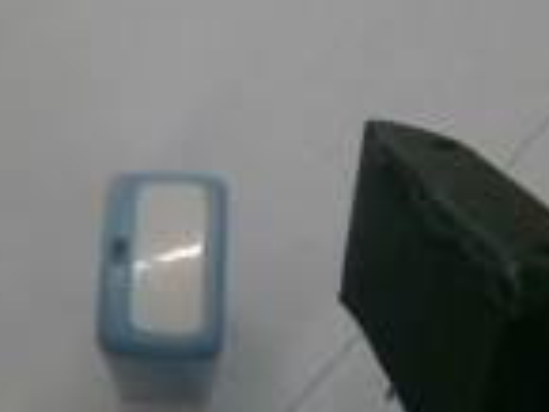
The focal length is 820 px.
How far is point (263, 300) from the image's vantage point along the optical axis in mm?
152

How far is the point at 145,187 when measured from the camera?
0.095 metres

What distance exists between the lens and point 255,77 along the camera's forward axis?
169 mm

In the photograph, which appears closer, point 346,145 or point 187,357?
point 187,357

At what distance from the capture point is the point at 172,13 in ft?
0.567

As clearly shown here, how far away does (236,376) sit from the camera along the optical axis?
0.146 meters

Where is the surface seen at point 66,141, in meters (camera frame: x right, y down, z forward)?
(-0.041, -0.013, 0.159)

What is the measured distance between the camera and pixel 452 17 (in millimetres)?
179

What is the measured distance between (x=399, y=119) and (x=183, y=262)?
0.087 metres

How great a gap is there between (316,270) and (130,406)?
0.047 meters

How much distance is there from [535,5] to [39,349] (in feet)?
0.396

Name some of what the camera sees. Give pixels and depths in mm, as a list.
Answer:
- small blue stamp (160, 292): 90 mm

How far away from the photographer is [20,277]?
0.148 meters

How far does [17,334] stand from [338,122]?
0.074 meters

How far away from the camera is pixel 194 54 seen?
0.170 m

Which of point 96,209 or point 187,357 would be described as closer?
point 187,357

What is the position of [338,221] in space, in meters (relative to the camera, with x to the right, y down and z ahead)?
(0.011, 0.003, 0.160)
